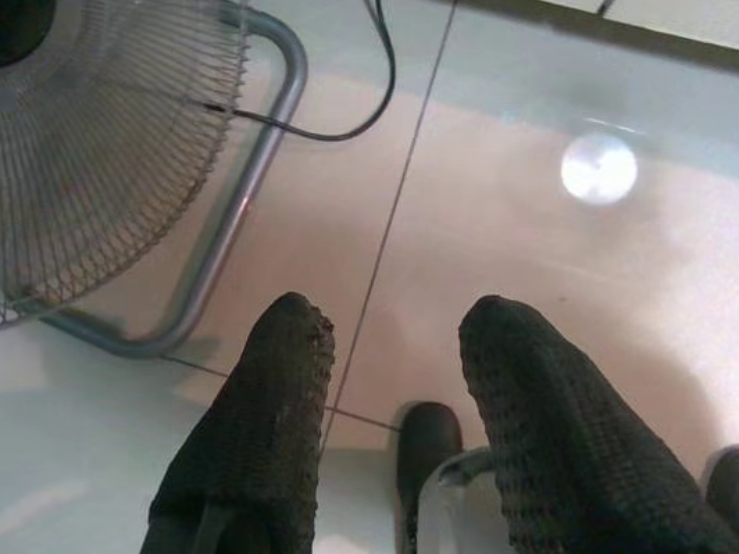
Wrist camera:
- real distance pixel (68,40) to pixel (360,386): 43.7cm
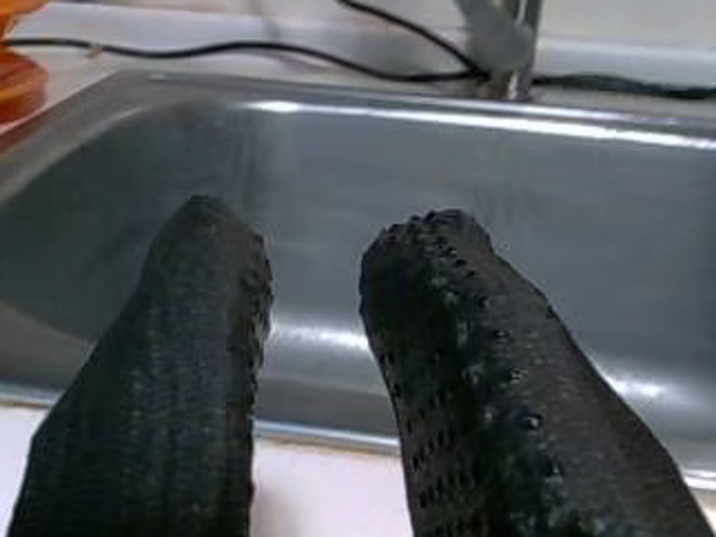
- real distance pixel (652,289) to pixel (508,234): 9.7cm
